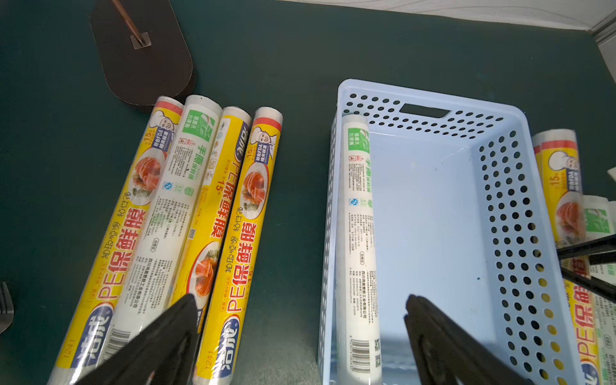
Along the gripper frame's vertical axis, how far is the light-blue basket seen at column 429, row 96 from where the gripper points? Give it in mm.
Up 62 mm.
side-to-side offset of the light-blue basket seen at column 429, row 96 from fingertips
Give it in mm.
Right 155 mm.
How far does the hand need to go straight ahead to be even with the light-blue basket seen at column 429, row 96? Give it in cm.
22.5 cm.
